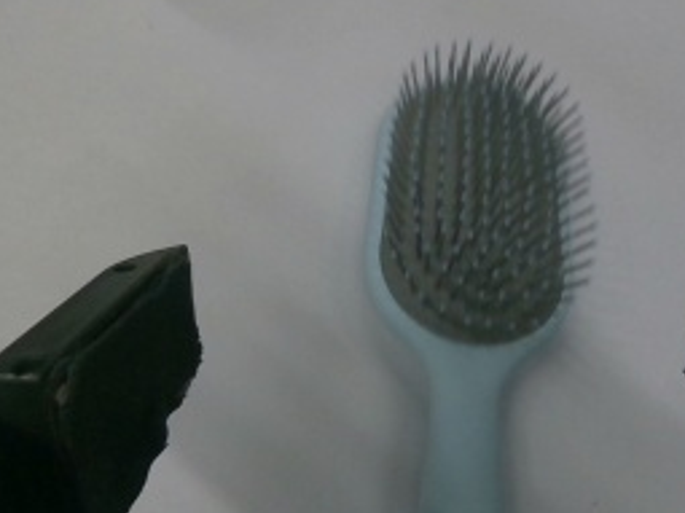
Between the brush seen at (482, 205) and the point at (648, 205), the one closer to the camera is the brush seen at (482, 205).
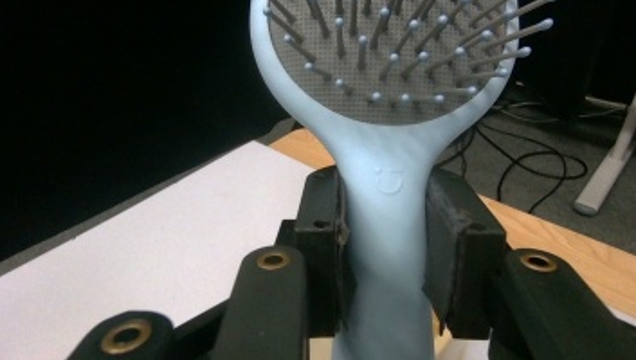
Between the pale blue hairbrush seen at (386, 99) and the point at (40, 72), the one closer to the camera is the pale blue hairbrush seen at (386, 99).
